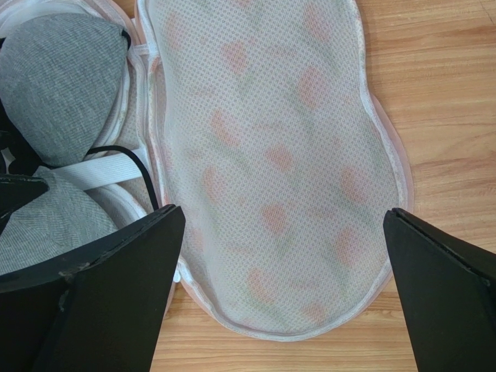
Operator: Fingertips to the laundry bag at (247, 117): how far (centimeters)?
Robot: 12.8 cm
